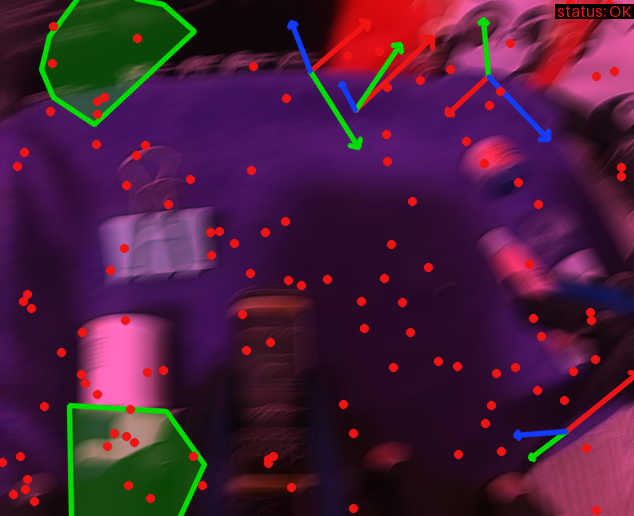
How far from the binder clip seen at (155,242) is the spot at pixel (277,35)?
6.0 inches.
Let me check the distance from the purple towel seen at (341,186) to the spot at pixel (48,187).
5.7 inches.
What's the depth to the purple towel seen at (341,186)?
8.3 inches.
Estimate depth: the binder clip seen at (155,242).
6.2 inches.
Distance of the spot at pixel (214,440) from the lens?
3.2 inches.
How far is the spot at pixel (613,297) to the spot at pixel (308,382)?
6.5 inches.
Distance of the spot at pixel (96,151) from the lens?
6.8 inches.
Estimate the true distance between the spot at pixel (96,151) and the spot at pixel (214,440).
6.2 inches.
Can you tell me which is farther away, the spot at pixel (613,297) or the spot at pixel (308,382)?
The spot at pixel (613,297).
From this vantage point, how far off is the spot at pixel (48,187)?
5.9 inches.
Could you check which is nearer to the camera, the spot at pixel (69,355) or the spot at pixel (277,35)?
The spot at pixel (69,355).
